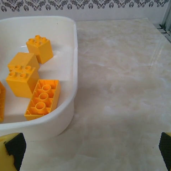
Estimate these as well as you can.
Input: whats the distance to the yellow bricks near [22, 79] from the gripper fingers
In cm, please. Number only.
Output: 15
